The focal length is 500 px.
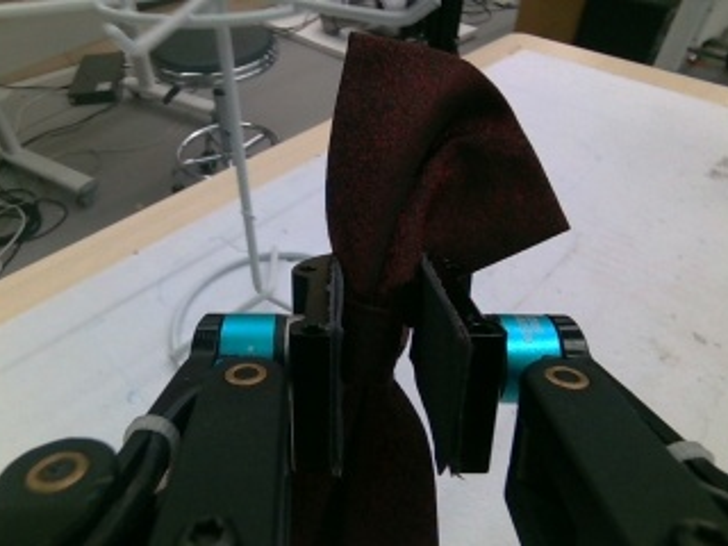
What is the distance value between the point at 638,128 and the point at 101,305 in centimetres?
55.3

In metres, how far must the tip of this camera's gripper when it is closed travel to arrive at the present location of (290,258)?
0.272

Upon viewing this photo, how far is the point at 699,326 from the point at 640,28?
2.079 meters

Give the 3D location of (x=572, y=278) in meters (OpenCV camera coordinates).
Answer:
(0.153, 0.004, 0.376)

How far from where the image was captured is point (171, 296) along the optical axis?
13.63 inches

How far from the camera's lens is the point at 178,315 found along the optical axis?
0.329 metres

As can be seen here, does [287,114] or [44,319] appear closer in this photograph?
[44,319]

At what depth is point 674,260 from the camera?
396mm

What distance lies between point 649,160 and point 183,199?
1.490ft

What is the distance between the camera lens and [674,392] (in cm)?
30.9

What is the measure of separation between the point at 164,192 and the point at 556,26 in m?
1.843

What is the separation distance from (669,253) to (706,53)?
99.04 inches

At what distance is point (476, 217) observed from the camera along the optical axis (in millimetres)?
96

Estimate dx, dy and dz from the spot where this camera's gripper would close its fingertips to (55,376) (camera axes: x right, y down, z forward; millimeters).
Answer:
(-194, 57, 180)

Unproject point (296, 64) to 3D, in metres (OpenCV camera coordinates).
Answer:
(-0.312, -0.961, 2.261)

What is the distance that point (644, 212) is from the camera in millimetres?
439

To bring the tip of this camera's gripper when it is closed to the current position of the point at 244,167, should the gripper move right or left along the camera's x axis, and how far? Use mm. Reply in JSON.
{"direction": "left", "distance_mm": 65}

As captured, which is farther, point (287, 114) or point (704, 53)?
point (704, 53)

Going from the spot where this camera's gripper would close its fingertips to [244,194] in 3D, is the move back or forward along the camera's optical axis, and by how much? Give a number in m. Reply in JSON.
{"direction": "forward", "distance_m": 0.152}

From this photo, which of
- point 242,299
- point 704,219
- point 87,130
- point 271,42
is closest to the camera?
point 242,299

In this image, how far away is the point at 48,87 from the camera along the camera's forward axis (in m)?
2.071

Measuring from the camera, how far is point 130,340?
0.317m

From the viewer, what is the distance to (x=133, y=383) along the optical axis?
0.294 m

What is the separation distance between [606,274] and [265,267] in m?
0.256

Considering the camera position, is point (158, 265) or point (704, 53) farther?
point (704, 53)

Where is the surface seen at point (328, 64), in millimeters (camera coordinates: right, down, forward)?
(-165, -960, 2267)

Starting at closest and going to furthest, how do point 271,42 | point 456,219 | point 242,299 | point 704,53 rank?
point 456,219, point 242,299, point 271,42, point 704,53
